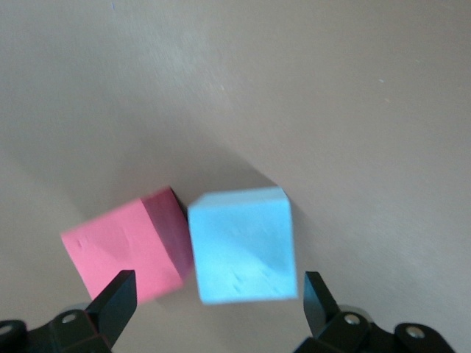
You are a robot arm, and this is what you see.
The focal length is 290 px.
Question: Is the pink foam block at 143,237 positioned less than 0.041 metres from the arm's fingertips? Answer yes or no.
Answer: no

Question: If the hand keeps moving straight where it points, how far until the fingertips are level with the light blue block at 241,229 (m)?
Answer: 0.009 metres

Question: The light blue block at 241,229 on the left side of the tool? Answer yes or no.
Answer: no

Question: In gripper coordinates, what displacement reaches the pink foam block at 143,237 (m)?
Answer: left 0.048 metres, up 0.026 metres and forward 0.012 metres

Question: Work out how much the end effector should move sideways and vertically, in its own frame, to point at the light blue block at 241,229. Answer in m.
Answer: right 0.012 metres and up 0.032 metres

